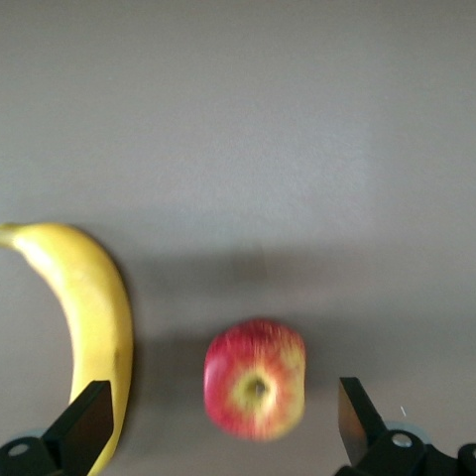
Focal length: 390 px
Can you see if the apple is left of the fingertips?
No
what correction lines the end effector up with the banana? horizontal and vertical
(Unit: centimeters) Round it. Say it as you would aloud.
Eleven centimetres left, four centimetres up
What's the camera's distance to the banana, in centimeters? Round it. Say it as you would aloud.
Twenty-six centimetres
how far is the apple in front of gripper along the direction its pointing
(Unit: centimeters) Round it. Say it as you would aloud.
Eight centimetres
